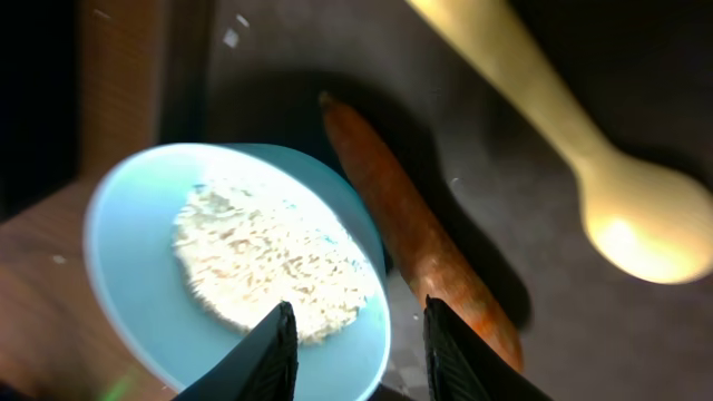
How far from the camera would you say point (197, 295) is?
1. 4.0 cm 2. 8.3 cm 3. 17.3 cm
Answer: 3
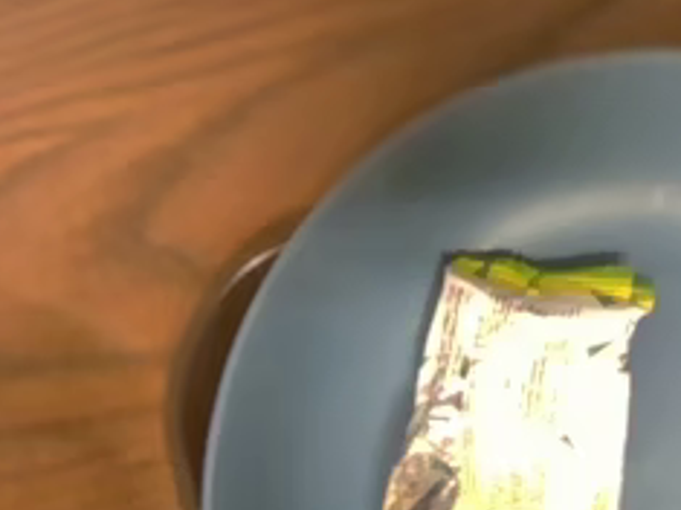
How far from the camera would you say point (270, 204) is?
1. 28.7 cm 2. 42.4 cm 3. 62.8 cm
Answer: 1
